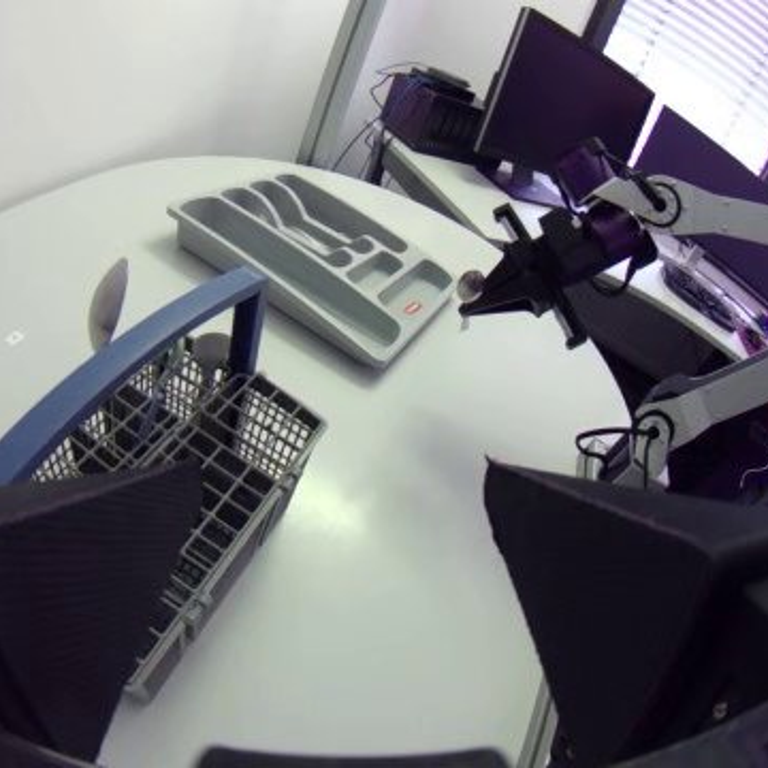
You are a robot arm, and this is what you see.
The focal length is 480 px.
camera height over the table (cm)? 36.4 cm
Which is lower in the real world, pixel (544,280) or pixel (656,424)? Pixel (656,424)
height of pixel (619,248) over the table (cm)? 26.0 cm
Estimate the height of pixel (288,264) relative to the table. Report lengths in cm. 2.4 cm
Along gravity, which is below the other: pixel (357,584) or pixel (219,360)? Pixel (357,584)
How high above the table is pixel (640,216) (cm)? 29.6 cm
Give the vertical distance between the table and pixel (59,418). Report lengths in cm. 21.6 cm
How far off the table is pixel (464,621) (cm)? 0.0 cm
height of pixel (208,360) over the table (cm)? 12.4 cm
